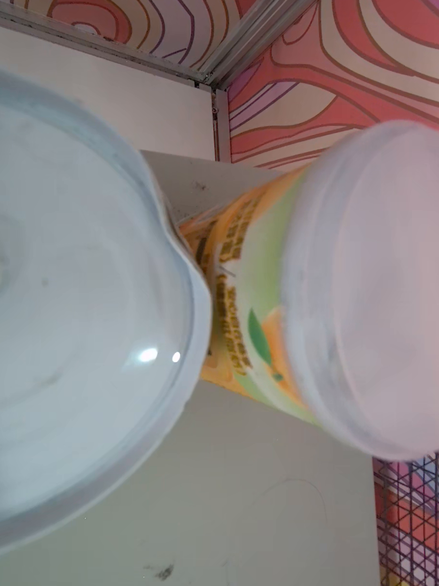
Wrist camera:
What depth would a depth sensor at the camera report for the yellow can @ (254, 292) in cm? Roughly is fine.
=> 7 cm.
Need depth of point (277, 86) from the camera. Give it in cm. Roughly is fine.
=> 49 cm.
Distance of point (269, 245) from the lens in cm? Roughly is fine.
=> 6 cm.
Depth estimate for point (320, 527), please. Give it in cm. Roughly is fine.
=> 17 cm.
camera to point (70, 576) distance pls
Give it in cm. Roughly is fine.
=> 11 cm.
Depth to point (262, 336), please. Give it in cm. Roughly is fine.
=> 7 cm.
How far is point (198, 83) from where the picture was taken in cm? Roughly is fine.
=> 57 cm.
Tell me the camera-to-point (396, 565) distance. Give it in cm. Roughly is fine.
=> 36 cm.
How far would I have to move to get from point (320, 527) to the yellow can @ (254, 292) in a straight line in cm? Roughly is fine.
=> 17 cm.
